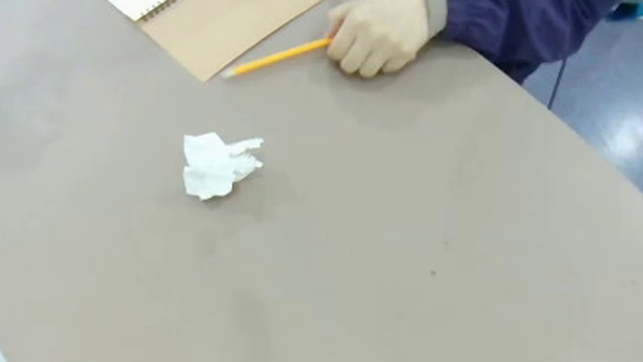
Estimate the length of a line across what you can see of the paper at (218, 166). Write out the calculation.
Actual span ≈ 7.3 cm
Edges: (185, 166), (259, 166)
Span in pixels = 259 - 185 = 74 px
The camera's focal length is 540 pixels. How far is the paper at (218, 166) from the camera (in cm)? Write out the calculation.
Depth = focal length × actual span / span in pixels = 540 × 7.3 / 74 = 53.3 cm
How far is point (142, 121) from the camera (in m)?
0.537
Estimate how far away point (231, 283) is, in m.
0.479
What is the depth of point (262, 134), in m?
0.537
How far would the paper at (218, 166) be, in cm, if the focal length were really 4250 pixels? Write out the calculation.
Depth = focal length × actual span / span in pixels = 4250 × 7.3 / 74 = 419.3 cm
